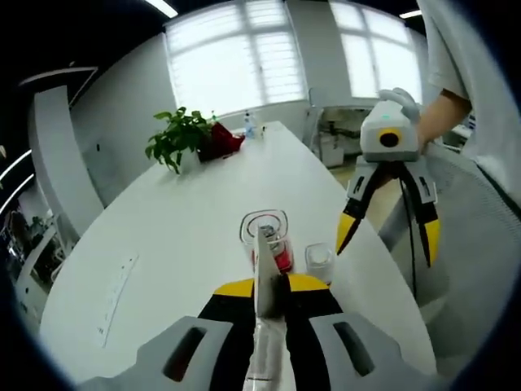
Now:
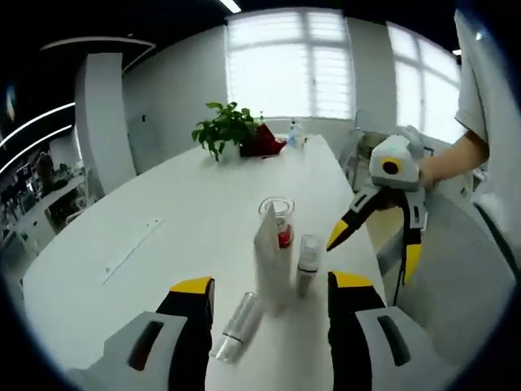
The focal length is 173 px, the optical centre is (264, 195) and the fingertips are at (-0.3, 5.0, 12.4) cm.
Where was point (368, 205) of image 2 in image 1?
[368, 188]
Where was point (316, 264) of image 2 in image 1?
[328, 278]
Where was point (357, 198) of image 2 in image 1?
[354, 183]
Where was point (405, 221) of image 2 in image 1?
[409, 194]
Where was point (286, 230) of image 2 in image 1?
[283, 251]
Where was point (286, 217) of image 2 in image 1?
[280, 236]
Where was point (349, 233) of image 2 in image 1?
[356, 226]
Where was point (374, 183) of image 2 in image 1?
[368, 160]
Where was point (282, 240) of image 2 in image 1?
[283, 265]
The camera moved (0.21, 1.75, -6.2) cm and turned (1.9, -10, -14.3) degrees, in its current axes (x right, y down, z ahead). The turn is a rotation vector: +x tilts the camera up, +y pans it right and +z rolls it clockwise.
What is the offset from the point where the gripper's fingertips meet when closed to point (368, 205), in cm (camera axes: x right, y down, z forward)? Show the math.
Match in image 1: (368, 188)
Lens distortion: significant, but it mostly cancels in the depth
Without the rotation = (368, 188) rotated by (-1.9, 10, 14.3) degrees = (412, 227)
Parallax in x = 412 - 368 = 44 px
Pixels from centre = 412 - 264 = 148 px
Depth = (focal length · move right - pixels from centre · move ahead) / parallax = (173 · 0.21 - 148 · (-6.2)) / 44 = (36.33 - (-917.6)) / 44 = 953.93 / 44 = 21.7 cm
Right of the camera ≈ 14.9 cm
Down from the camera ≈ 1.4 cm
From the fingertips = (right, down, depth) - fingertips = (14.9, 1.4, 21.7) - (-0.3, 5.0, 12.4) = (15.2, -3.6, 9.3) cm
Between the fingers? no
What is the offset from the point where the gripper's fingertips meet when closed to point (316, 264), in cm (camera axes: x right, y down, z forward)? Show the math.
Match in image 1: (328, 278)
Lens distortion: too large to triangulate
Depth ≈ 20.4 cm
Right of the camera ≈ 6.7 cm
Down from the camera ≈ 8.9 cm
From the fingertips = (right, down, depth) - fingertips = (6.7, 8.9, 20.4) - (-0.3, 5.0, 12.4) = (7.0, 3.9, 8.0) cm
Between the fingers? no
